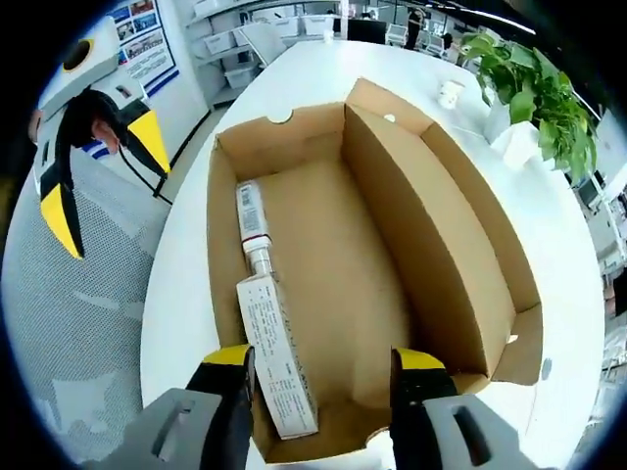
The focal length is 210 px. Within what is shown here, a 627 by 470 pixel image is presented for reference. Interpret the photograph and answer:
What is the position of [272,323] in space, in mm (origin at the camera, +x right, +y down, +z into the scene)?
(-32, 47, 129)

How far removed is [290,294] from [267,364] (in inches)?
3.37

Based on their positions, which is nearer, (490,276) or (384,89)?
(490,276)

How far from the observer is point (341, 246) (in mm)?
217

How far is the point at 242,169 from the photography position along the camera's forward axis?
0.234 metres

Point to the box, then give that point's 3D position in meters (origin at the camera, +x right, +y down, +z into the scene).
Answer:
(431, 235), at (0.079, -0.012, 0.134)

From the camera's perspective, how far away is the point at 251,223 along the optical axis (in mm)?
198

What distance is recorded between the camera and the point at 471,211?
0.686ft

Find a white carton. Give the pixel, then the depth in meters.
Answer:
(274, 367), 0.118 meters

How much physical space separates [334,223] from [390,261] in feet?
0.241

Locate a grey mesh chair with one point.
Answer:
(78, 323)

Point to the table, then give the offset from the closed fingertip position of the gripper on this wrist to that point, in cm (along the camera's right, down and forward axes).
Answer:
(181, 284), offset (-17.9, -1.7, 7.8)

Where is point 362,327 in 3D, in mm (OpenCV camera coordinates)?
(39, 71, 184)

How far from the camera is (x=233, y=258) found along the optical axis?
168 mm

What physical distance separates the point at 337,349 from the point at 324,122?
24.2cm

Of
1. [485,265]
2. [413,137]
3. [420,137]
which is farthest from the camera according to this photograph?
[420,137]

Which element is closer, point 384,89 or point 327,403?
point 327,403

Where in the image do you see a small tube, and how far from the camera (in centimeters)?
(253, 220), 19.9 centimeters

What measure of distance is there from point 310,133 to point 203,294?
0.222 m

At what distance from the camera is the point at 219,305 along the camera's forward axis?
0.119 meters

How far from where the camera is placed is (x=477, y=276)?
128mm

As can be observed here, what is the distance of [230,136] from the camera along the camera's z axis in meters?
0.186
